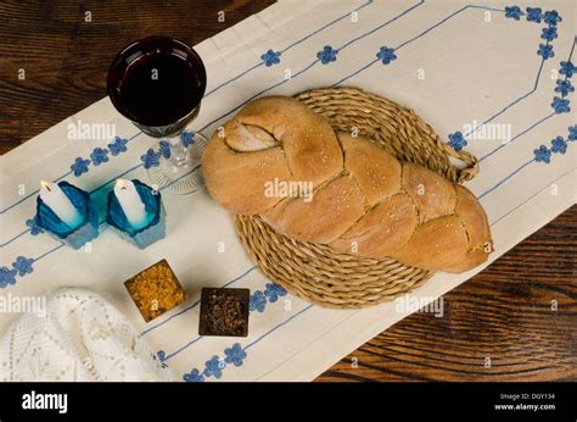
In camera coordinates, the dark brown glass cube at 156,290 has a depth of 1.00m.
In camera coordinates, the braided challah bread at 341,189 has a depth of 0.97m.
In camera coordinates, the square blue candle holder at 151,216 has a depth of 1.00m.
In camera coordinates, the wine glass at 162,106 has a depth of 0.94m.
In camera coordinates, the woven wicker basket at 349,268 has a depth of 1.03m.
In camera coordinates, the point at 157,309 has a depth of 1.01m.
